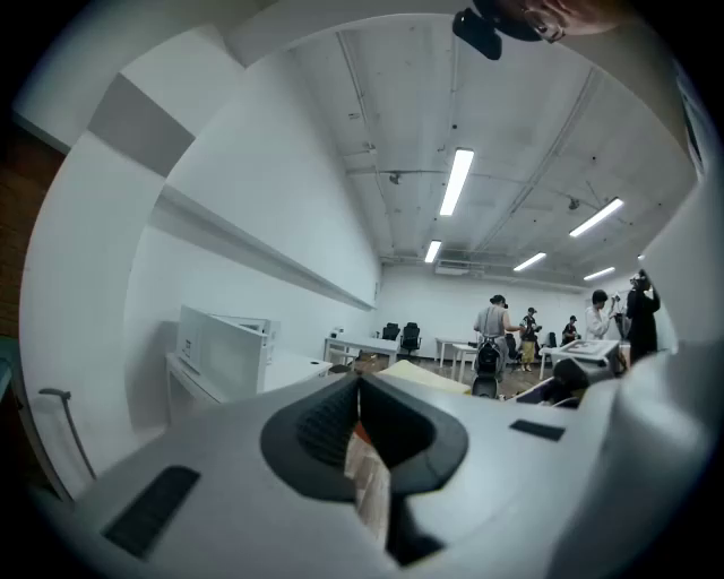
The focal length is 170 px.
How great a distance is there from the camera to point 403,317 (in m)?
5.259

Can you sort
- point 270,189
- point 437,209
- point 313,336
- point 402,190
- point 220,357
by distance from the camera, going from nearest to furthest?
1. point 220,357
2. point 270,189
3. point 313,336
4. point 402,190
5. point 437,209

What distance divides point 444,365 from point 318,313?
13.228 ft

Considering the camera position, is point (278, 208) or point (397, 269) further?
point (397, 269)

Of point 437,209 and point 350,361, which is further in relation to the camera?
point 350,361

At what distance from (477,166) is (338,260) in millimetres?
2387

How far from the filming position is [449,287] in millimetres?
5132

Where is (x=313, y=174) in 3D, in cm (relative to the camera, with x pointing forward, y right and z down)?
(142.9, -45.7, -111.9)

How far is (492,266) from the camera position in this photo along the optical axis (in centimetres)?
463.5

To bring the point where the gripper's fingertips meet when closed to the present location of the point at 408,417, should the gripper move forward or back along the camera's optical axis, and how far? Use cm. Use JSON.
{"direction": "back", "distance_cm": 4.7}

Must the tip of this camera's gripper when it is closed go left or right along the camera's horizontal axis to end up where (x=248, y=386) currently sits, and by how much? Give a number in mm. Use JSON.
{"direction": "left", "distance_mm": 316}

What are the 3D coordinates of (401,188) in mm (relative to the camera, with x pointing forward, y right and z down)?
(2559, 661, -1710)

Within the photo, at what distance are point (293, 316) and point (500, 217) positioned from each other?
4.180 m

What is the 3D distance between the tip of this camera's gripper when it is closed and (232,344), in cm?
49.5

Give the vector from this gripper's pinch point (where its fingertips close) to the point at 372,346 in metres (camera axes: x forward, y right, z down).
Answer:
(2.188, 0.150, 0.728)

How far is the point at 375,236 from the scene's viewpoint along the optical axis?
4059 mm

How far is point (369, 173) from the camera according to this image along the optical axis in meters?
2.072

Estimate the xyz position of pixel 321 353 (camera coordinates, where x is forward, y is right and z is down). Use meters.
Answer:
(2.266, -0.550, 0.879)

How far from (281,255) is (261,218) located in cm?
32.7

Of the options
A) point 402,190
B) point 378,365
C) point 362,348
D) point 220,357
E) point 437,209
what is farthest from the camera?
point 378,365

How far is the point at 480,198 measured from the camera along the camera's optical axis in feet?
8.192

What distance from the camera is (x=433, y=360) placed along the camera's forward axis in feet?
15.973

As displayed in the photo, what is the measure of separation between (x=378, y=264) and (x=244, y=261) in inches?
161.53

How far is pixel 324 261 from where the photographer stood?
1.834 metres

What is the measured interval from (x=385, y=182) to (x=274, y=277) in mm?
2285

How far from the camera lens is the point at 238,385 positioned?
0.387 metres
